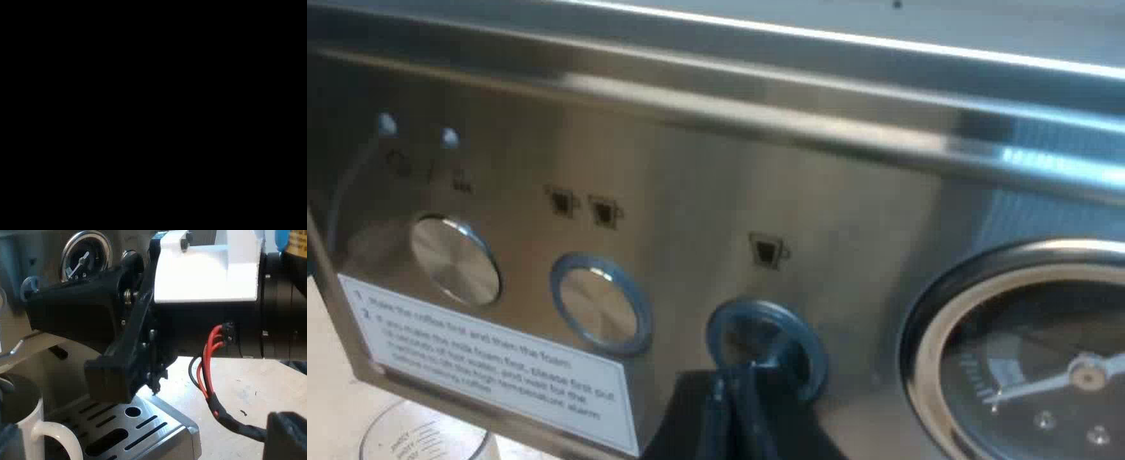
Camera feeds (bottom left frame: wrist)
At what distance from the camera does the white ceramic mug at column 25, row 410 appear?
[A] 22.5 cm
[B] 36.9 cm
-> B
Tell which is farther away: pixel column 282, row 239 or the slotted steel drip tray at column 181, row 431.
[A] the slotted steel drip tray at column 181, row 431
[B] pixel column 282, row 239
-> A
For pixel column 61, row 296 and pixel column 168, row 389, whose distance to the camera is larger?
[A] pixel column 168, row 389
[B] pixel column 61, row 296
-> A
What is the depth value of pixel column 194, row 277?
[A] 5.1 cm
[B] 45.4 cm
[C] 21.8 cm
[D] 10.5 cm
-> C
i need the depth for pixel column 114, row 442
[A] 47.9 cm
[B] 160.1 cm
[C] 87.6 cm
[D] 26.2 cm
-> A
